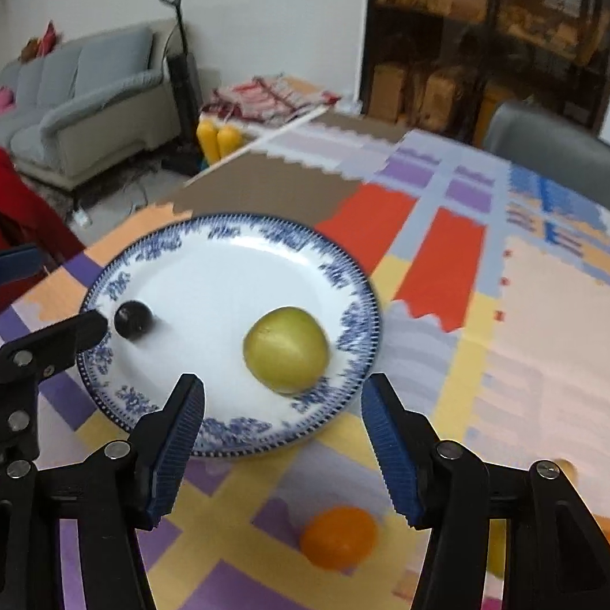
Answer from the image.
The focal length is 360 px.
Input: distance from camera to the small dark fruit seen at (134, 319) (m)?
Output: I'd say 0.223 metres.
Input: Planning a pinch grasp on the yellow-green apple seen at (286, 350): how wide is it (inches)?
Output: Looks like 1.9 inches.
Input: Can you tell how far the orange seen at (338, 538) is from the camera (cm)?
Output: Maybe 13.0 centimetres.
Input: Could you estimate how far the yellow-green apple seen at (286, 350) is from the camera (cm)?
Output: Depth: 18.3 centimetres.
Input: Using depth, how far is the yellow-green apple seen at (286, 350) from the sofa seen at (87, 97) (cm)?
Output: Somewhere around 178.5 centimetres.
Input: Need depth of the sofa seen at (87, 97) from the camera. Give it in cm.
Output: Its depth is about 135.8 centimetres.
